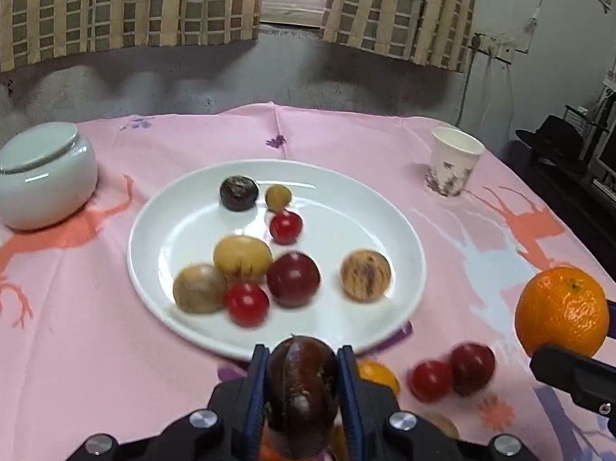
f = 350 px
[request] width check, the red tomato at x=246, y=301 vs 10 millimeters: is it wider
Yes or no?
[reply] Yes.
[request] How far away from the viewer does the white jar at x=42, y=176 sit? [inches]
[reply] Roughly 10.5 inches.
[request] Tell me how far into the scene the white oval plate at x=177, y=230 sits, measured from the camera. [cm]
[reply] Depth: 31.2 centimeters.
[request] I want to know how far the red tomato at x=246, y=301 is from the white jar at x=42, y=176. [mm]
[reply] Close to 249 millimeters.
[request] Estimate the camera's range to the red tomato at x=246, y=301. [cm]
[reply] Estimated at 23.8 centimeters.
